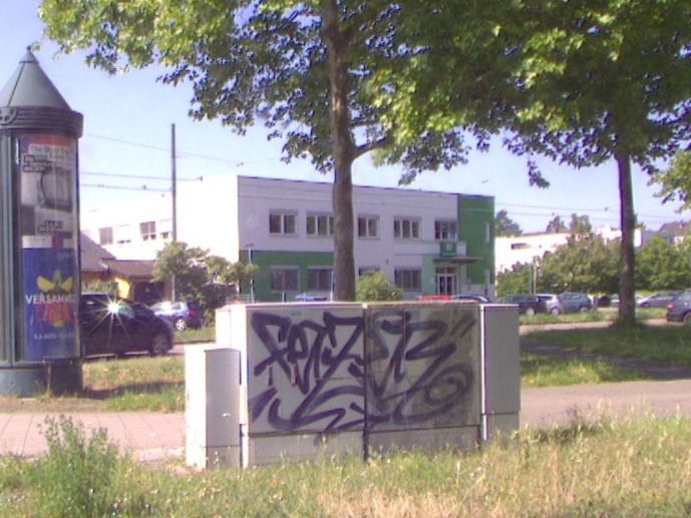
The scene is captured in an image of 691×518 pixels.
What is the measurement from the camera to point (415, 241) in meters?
80.0

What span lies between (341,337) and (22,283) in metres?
7.69

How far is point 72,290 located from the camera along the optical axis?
15298mm

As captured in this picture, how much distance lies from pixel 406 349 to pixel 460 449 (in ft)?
3.48

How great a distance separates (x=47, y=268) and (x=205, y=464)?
24.8 feet

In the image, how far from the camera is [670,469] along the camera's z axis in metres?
8.17

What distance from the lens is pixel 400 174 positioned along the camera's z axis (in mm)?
29887

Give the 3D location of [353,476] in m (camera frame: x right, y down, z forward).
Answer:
(0.05, 1.56, 7.40)

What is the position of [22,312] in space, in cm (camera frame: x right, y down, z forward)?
(-500, 78, 1472)

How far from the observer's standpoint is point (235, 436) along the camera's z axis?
8472mm

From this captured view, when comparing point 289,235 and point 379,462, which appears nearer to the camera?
point 379,462

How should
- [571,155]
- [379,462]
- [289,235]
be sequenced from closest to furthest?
[379,462] → [571,155] → [289,235]

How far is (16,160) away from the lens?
14682 mm

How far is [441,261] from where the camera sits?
3215 inches

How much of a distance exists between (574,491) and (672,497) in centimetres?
65

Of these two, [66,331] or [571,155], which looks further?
[571,155]

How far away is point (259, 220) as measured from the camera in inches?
2666

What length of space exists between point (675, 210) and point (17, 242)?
30.6 meters

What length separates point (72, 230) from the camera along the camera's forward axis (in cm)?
1531

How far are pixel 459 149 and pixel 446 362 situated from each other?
2018cm

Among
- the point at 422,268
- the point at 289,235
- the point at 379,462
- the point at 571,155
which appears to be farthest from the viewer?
the point at 422,268

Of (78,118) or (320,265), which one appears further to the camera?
(320,265)

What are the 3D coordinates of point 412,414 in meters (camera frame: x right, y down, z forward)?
(0.58, 1.36, 9.13)
